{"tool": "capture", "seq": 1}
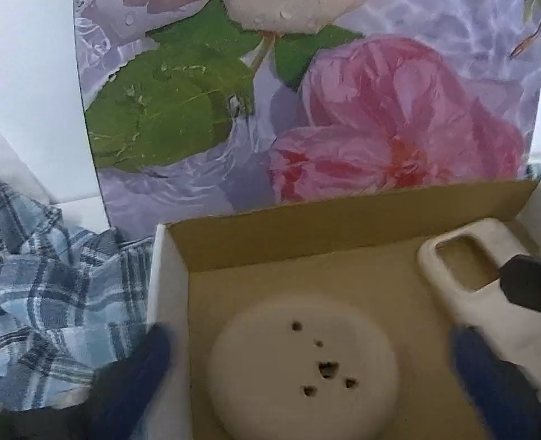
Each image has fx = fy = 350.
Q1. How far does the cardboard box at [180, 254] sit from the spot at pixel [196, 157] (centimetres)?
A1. 5.5 centimetres

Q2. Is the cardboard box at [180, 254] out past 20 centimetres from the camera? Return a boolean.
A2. false

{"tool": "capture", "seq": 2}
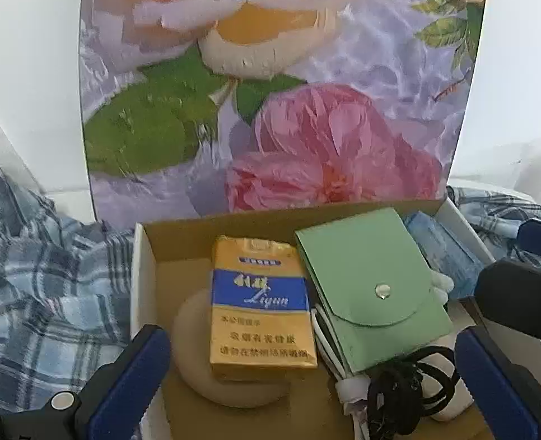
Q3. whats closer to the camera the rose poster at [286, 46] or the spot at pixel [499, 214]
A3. the rose poster at [286, 46]

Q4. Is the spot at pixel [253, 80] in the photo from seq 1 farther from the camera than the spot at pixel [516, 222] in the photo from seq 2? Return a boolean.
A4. false

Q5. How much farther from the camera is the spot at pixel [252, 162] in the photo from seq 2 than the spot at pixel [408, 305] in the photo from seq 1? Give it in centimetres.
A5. 8.1 centimetres

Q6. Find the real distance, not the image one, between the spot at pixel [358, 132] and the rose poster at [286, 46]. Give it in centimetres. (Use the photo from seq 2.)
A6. 8.1 centimetres

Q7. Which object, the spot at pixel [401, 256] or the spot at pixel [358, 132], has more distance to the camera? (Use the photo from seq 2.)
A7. the spot at pixel [358, 132]

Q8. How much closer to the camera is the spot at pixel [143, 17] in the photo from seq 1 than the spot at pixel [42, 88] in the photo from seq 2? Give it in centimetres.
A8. 7.8 centimetres

